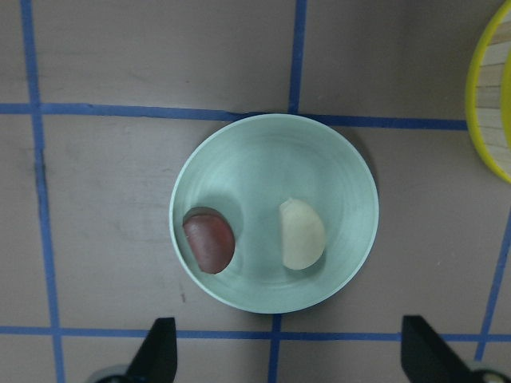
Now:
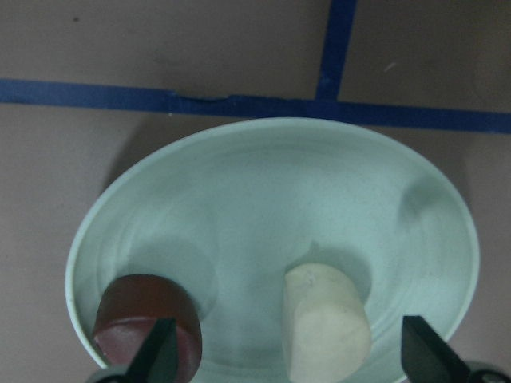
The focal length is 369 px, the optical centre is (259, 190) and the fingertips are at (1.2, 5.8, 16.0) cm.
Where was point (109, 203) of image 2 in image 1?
[194, 159]
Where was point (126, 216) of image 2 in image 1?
[199, 171]
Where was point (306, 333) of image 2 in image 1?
[288, 223]
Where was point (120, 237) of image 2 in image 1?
[195, 184]
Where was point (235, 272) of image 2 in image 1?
[253, 208]
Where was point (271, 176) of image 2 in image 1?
[269, 151]
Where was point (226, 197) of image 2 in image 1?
[247, 163]
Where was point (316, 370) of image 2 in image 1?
[296, 251]
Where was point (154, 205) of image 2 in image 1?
[212, 166]
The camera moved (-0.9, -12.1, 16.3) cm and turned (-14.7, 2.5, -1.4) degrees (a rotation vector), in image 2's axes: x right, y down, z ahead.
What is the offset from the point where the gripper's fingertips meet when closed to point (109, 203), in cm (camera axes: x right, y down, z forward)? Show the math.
In image 1: (194, 159)
Lens distortion: small
Without the rotation = (194, 159) rotated by (14.7, -2.5, 1.4) degrees = (175, 57)
Shift in y = 57 − 203 = -146 px
Pixels from centre = 57 − 190 = -133 px
Depth = (focal length × move down − pixels from centre × move ahead) / shift = (369 × (-12.1) − (-133) × 16.3) / (-146) = (-4464.9 − (-2167.9)) / (-146) = -2297 / (-146) = 15.7 cm
Right of the camera = (x − centre x) × depth / focal length = (109 − 259) × 15.7 / 369 = -6.4 cm
Down from the camera = (y − centre y) × depth / focal length = (203 − 190) × 15.7 / 369 = 0.6 cm
Offset = (right, down, depth) − fingertips = (-6.4, 0.6, 15.7) − (1.2, 5.8, 16.0) = (-7.6, -5.2, -0.3) cm
Between the fingers? no
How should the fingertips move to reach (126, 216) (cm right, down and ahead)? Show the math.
In image 1: (199, 171)
Lens distortion: small
Without the rotation = (199, 171) rotated by (14.7, -2.5, 1.4) degrees = (181, 70)
Shift in y = 70 − 216 = -146 px
Pixels from centre = 70 − 190 = -120 px
Depth = (focal length × move down − pixels from centre × move ahead) / shift = (369 × (-12.1) − (-120) × 16.3) / (-146) = (-4464.9 − (-1956)) / (-146) = -2508.9 / (-146) = 17.2 cm
Right of the camera = (x − centre x) × depth / focal length = (126 − 259) × 17.2 / 369 = -6.2 cm
Down from the camera = (y − centre y) × depth / focal length = (216 − 190) × 17.2 / 369 = 1.2 cm
Offset = (right, down, depth) − fingertips = (-6.2, 1.2, 17.2) − (1.2, 5.8, 16.0) = (-7.4, -4.6, 1.2) cm
Between the fingers? no
